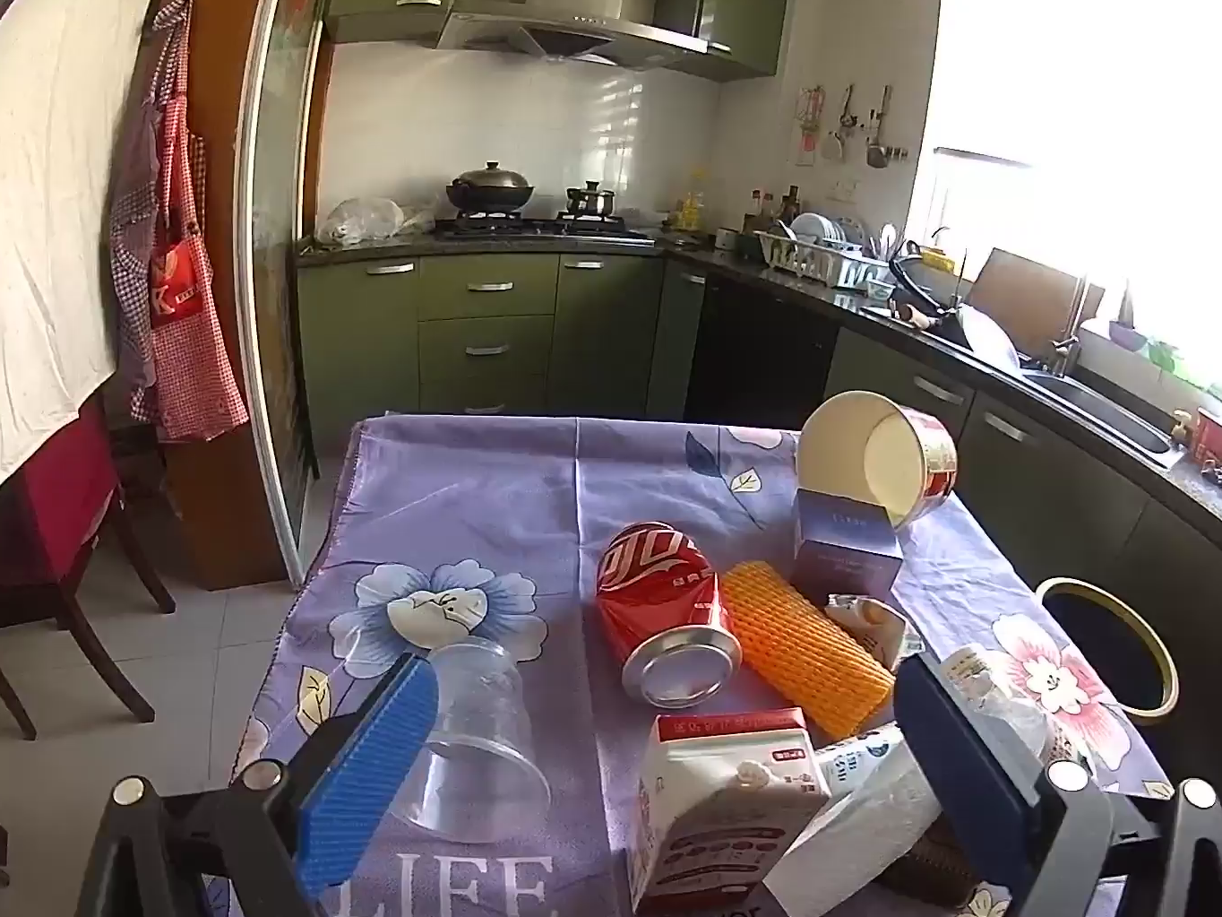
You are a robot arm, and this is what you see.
Input: Which way in the image, up or down, should the robot move the red can at [666, 617] to put it at the milk carton at [730, 787]?
Output: down
Input: depth check: moving the red can at [666, 617] to the milk carton at [730, 787], does it go closer to the camera or farther from it?
Output: closer
Input: So the gripper opens to 0.1 m. Is the red can at [666, 617] narrow enough for it?
Output: Yes.
